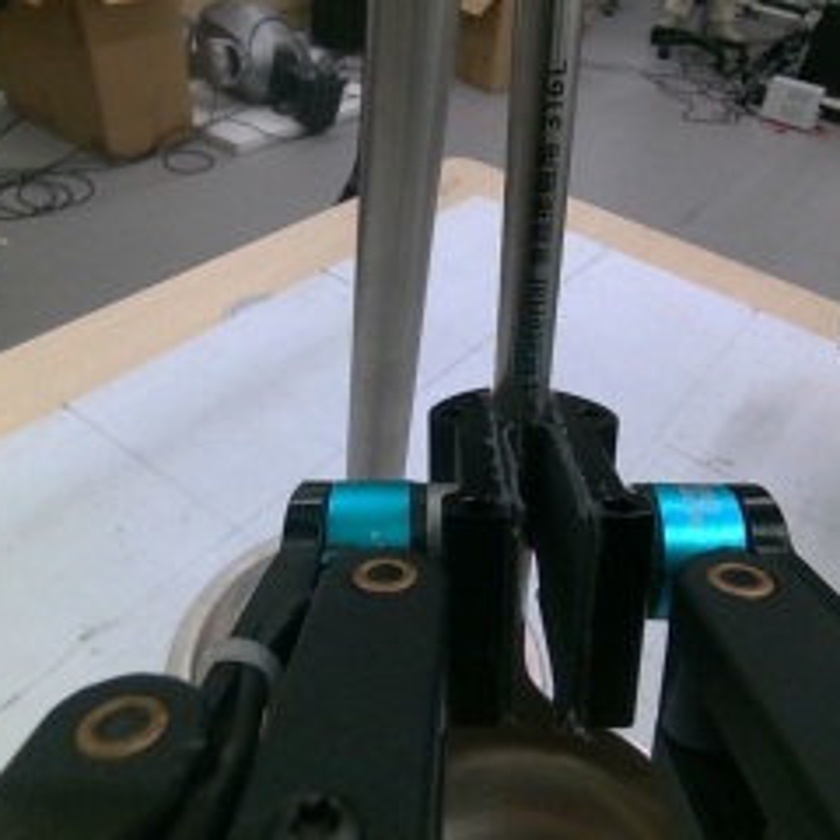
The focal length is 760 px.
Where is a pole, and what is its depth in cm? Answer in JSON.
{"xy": [400, 225], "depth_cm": 16.8}
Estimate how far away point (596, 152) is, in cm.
247.2
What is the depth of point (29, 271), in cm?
162.5
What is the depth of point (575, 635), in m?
0.08
